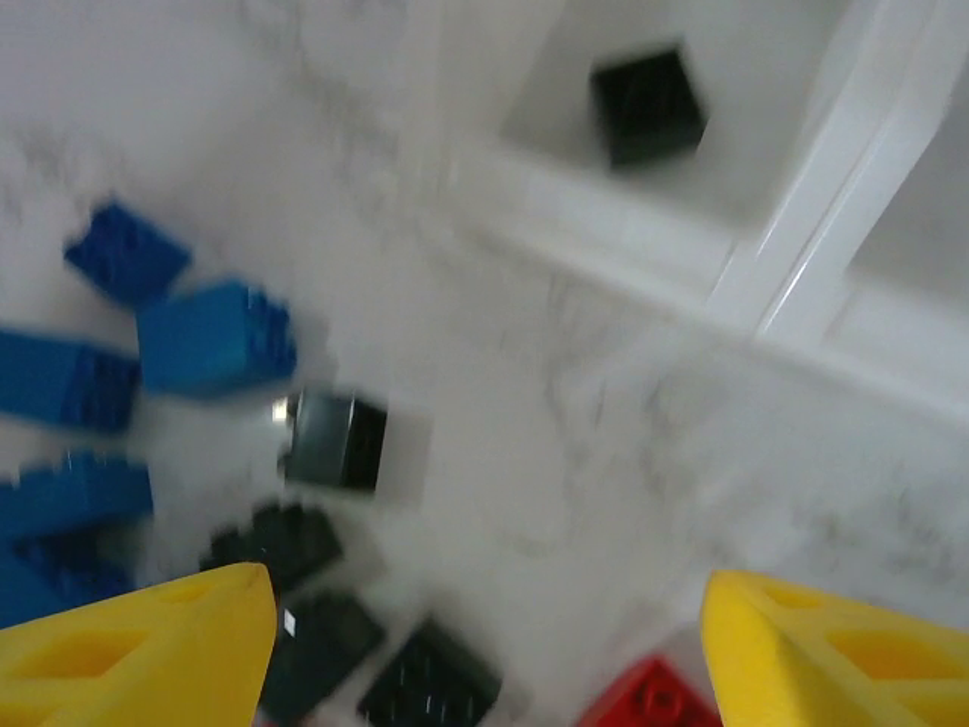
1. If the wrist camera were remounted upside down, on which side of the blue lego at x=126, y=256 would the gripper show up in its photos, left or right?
left
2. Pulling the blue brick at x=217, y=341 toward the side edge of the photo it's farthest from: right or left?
right
